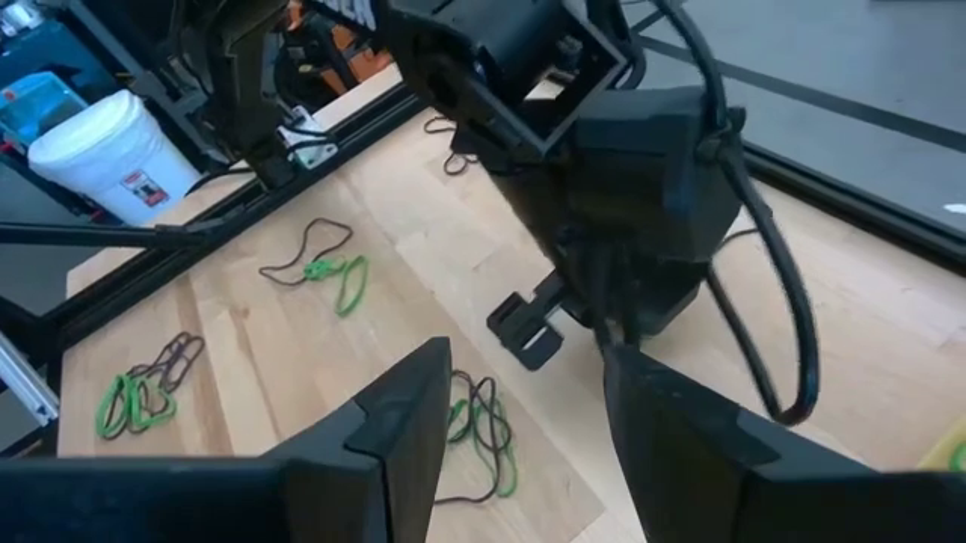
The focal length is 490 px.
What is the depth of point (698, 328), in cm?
38.3
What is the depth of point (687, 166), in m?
0.203
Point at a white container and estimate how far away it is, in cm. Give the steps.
Location: (109, 156)
Edges: (79, 192), (161, 128)
Size in the image = sqrt((161 - 79)^2 + (192 - 128)^2) = 104 px
Physical size: about 40.8 cm
Distance = focal length * physical size / size in the image = 490 * 40.8 / 104 = 192.2 cm
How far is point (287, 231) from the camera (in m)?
0.635
